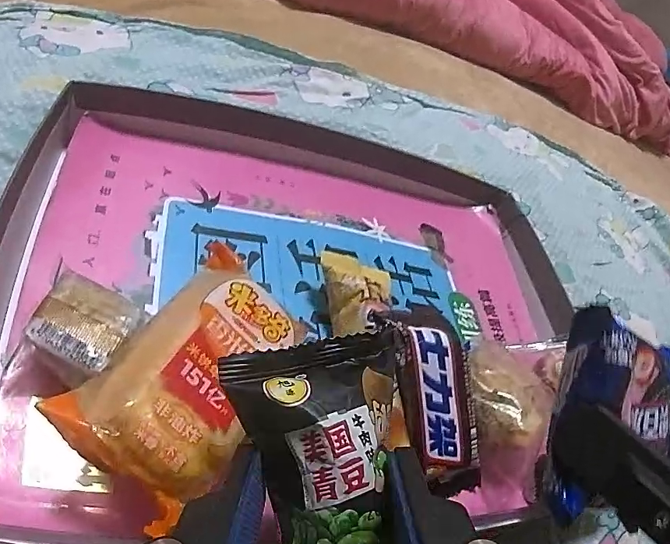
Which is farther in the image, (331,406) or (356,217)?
(356,217)

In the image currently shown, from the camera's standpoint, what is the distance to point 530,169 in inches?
17.82

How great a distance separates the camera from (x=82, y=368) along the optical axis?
0.439 ft

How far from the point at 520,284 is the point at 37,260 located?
0.285 m

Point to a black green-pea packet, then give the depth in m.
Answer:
[333,457], 0.105 m

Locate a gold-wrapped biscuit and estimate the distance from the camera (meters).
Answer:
(83, 325), 0.142 meters

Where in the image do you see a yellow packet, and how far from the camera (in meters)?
(352,290), 0.208 meters

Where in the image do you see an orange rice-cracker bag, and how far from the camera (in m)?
(177, 395), 0.125 m

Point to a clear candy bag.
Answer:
(508, 403)

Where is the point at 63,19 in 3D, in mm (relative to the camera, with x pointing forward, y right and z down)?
(315, -222, -219)

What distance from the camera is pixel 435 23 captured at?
0.610 m

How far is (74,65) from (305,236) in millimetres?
215

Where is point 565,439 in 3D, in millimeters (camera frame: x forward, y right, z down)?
(115, 64, 44)

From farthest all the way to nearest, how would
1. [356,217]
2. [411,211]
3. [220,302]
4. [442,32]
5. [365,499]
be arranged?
[442,32], [411,211], [356,217], [220,302], [365,499]

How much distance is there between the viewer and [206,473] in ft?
0.389

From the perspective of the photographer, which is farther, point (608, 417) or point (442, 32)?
point (442, 32)

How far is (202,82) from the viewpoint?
1.082ft

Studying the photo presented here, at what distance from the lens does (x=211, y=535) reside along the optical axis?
0.078 meters

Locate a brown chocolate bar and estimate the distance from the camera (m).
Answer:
[438,403], 0.180 m

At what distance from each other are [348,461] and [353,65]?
0.419 m

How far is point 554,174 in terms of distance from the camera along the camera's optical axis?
0.481 meters

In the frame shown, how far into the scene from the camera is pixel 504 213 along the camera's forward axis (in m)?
0.339

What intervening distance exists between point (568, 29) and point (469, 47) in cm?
35.0
